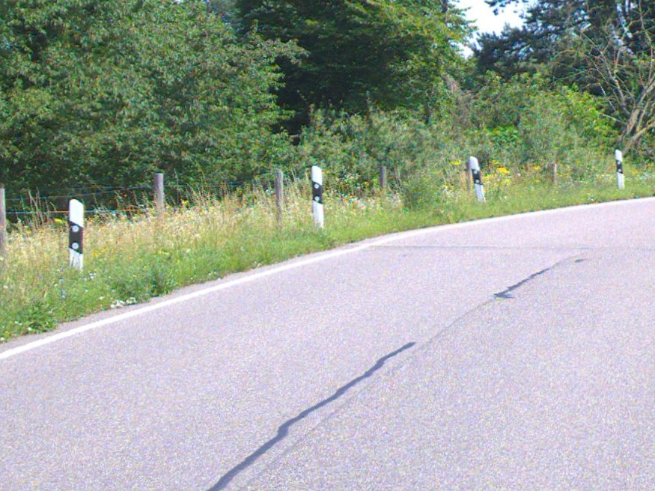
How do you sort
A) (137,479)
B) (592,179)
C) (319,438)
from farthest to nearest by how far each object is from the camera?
(592,179), (319,438), (137,479)

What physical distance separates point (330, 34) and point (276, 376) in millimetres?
45526

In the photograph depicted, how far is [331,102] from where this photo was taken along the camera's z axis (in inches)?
2399

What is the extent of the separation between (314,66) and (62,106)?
11774mm

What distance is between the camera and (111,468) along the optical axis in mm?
12093

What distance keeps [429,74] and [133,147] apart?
11175 millimetres

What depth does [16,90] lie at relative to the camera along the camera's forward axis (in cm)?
5181

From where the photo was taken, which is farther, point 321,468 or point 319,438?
point 319,438

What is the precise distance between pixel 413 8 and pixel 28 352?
131 ft

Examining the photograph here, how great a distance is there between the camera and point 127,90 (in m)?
51.1

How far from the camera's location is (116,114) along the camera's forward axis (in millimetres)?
53487

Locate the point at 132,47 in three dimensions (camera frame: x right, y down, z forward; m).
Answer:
(-3.90, -3.94, 51.64)

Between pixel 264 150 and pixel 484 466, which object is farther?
pixel 264 150

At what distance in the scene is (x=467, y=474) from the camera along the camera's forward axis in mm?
11681

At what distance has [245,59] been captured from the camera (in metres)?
53.5

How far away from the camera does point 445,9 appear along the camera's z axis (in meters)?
59.6

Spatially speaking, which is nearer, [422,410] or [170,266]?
[422,410]

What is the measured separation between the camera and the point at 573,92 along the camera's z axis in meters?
66.8

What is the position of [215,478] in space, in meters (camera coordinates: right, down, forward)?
(-0.50, 1.03, 11.48)

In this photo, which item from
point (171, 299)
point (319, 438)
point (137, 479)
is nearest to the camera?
point (137, 479)

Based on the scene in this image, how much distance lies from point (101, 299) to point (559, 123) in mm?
37791

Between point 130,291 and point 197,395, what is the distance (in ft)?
24.1

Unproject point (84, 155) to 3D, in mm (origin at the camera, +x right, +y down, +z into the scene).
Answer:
(-4813, -1778, 51071)
